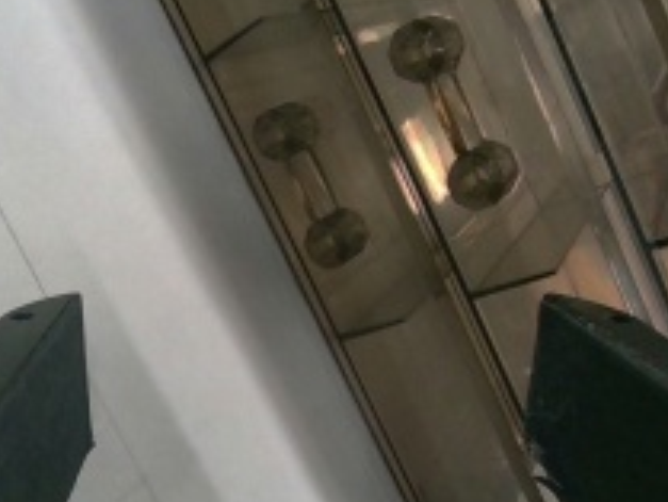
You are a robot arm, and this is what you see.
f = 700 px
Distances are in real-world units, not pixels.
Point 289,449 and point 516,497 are 0.054 meters apart.
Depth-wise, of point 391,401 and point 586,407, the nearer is point 586,407.
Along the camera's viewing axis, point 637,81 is 0.120 meters out.
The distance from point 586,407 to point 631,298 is 0.050 meters.
